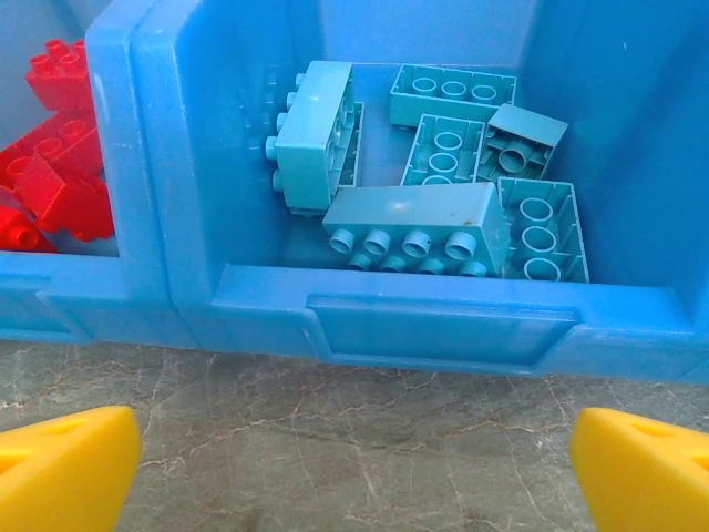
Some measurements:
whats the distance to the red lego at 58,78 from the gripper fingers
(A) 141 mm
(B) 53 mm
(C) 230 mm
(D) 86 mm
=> (C) 230 mm
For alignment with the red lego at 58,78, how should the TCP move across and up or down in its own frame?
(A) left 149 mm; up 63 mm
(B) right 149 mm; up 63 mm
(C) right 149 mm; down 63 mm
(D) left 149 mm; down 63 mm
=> (A) left 149 mm; up 63 mm
